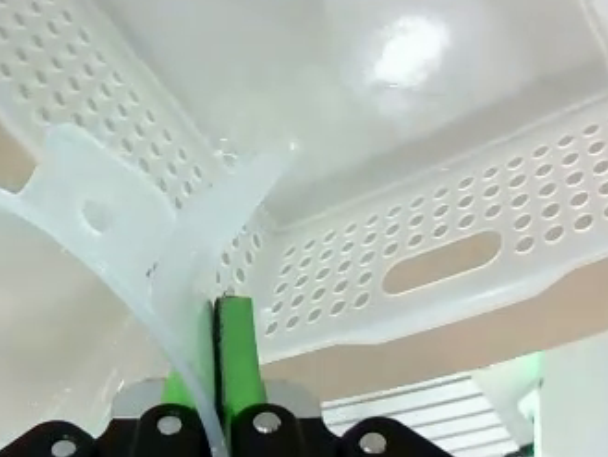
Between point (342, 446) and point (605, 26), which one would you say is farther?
point (605, 26)

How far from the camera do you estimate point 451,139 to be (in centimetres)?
29.3

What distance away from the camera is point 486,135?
288 millimetres

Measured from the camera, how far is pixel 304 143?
1.014ft

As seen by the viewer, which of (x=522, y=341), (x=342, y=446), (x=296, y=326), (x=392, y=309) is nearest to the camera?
(x=342, y=446)

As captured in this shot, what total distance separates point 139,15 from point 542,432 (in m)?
0.467

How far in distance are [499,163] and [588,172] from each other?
0.046m

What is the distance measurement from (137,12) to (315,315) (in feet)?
0.512

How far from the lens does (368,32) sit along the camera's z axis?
0.879 feet

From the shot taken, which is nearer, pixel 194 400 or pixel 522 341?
pixel 194 400

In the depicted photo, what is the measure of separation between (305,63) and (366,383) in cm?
21.8

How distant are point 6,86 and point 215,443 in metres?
0.186

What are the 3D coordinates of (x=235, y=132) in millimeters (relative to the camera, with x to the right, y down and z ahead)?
(-32, -45, 314)

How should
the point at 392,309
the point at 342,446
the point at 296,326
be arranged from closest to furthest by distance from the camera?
the point at 342,446 → the point at 392,309 → the point at 296,326

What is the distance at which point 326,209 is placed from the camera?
33.2 centimetres

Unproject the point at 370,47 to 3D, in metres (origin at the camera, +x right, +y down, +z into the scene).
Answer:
(0.029, -0.075, 0.272)

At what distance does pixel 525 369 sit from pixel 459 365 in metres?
0.216

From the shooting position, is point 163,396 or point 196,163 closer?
point 163,396

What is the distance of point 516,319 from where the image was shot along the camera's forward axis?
35.5cm

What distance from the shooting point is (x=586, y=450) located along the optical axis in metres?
0.466

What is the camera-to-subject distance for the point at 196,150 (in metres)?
0.313

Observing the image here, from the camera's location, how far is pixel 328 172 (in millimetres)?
317

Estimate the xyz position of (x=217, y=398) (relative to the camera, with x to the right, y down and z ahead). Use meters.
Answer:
(-0.015, 0.030, 0.115)
